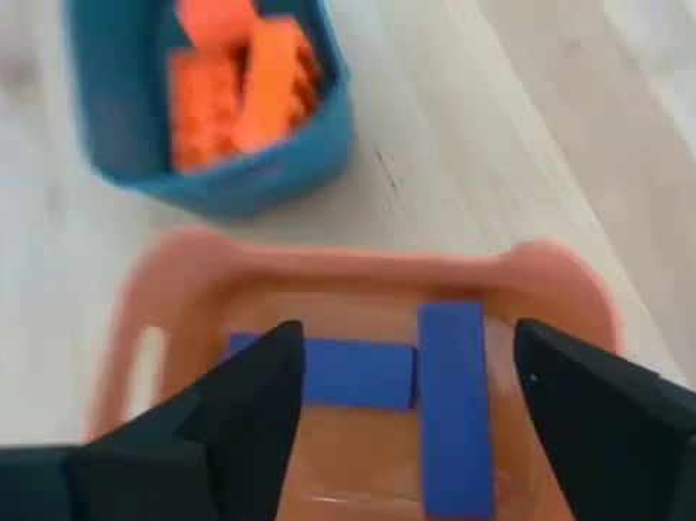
In this picture, the blue tray at (269, 167) is left of the gripper or right? Tell me briefly. Answer: From what I can see, left.
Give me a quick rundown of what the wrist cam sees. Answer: Two plastic containers sit on a pale wood-look surface. The orange one nearest the gripper has two blue rectangular blocks in it, and the blue one behind it holds several orange pieces. Two black gripper fingers come in from the bottom corners.
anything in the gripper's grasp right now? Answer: No, nothing between the fingers is held.
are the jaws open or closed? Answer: Open
Looking at the image, how far left or right of the fingertips is the orange tray at (544, 285)? Tell me briefly. Answer: Should be 4.8 cm right.
